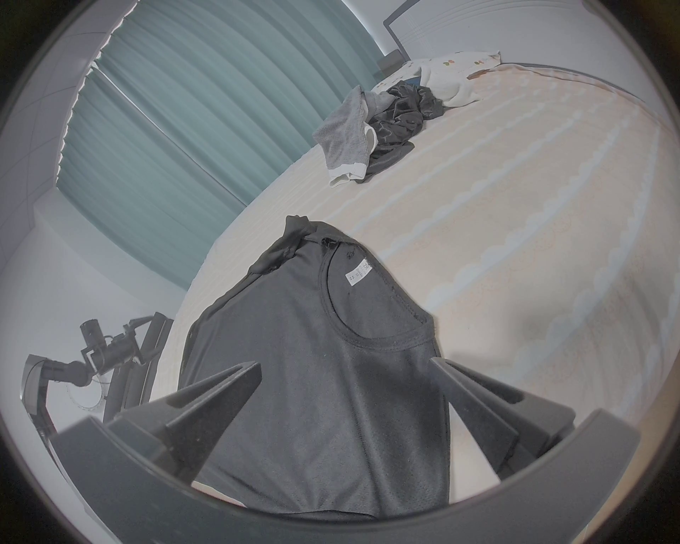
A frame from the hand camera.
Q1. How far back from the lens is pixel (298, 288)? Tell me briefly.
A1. 0.251 m or so.

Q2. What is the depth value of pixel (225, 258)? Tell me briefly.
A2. Looks like 0.706 m.

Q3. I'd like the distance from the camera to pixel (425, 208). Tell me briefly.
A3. 0.196 m or so.

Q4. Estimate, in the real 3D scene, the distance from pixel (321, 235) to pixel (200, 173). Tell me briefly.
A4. Around 1.740 m, point to point.

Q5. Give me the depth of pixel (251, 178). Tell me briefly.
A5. Approximately 1.400 m.

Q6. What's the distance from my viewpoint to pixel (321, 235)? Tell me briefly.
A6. Close to 0.259 m.

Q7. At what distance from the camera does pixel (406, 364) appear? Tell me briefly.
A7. Estimated at 0.120 m.

